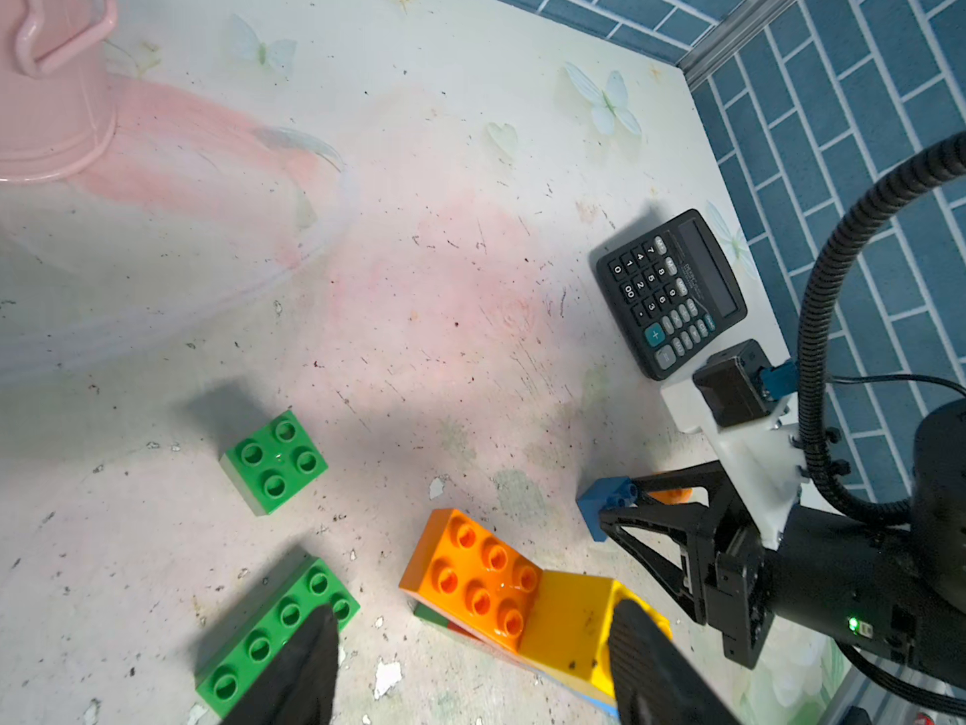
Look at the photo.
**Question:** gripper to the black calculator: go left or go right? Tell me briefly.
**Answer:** Pretty sure it's right.

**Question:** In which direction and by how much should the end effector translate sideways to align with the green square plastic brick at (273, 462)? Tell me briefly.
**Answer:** 0.089 m left.

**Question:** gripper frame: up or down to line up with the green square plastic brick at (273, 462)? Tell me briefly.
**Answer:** Shift down.

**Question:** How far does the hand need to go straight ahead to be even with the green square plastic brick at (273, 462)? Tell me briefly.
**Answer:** Roughly 0.095 m ahead of the tips.

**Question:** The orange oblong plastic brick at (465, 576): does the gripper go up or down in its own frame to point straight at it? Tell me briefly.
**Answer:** The gripper should go down.

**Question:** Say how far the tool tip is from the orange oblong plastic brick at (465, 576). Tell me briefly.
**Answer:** Estimated at 0.079 m.

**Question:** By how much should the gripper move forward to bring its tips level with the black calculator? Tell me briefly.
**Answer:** Approx. 0.353 m.

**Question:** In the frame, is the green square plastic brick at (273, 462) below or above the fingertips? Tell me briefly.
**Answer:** The green square plastic brick at (273, 462) appears above the fingertips in the frame.

